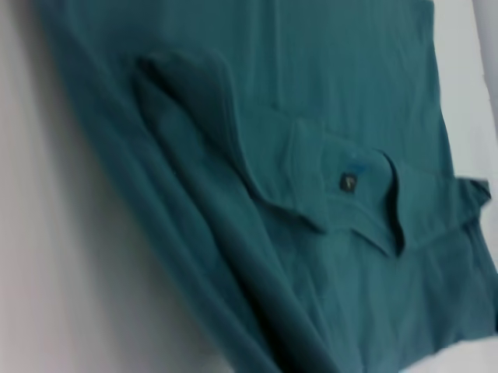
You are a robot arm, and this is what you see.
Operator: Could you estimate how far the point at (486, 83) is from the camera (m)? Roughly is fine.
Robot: Depth: 0.85 m.
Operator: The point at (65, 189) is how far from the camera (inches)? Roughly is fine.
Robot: Its depth is about 8 in.
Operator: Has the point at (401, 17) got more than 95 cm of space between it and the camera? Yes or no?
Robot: No
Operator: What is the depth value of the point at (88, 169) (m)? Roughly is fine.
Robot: I'd say 0.20 m.
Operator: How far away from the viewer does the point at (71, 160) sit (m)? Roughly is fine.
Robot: 0.20 m or so.
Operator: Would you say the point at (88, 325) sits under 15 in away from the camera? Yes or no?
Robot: Yes
